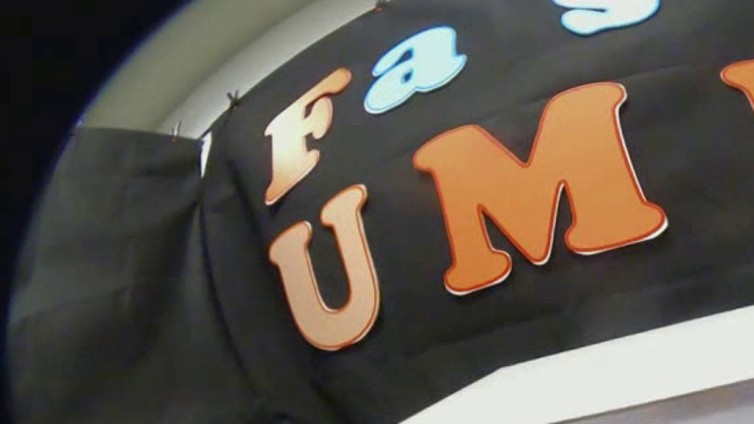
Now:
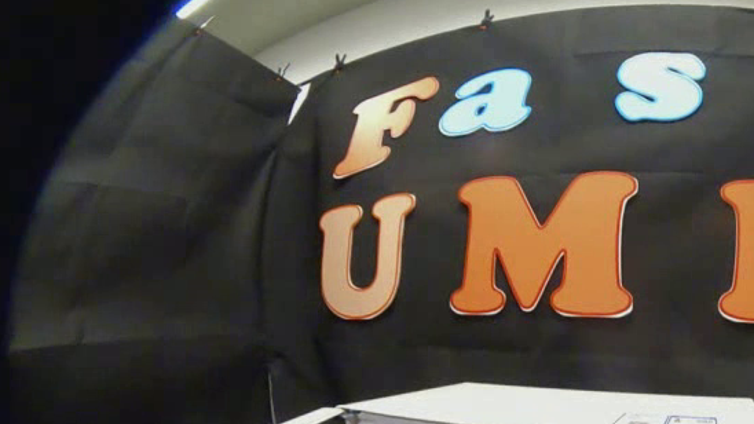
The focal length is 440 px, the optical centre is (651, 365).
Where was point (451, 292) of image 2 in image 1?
[443, 273]
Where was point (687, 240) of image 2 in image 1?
[701, 135]
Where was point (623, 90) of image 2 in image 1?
[566, 9]
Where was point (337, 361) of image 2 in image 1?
[346, 399]
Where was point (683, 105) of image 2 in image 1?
[640, 7]
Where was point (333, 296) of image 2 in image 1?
[312, 329]
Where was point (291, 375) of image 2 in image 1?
out of view
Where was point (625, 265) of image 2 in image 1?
[641, 176]
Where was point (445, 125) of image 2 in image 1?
[372, 105]
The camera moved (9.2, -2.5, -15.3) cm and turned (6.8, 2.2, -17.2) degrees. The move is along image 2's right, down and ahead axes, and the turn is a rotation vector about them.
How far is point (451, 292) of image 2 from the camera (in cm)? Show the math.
Match in image 1: (443, 273)
Lens distortion: too large to triangulate
Estimated depth ~ 80.8 cm
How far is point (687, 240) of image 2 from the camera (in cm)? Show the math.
Match in image 1: (701, 135)
Lens distortion: too large to triangulate
Estimated depth ~ 77.4 cm
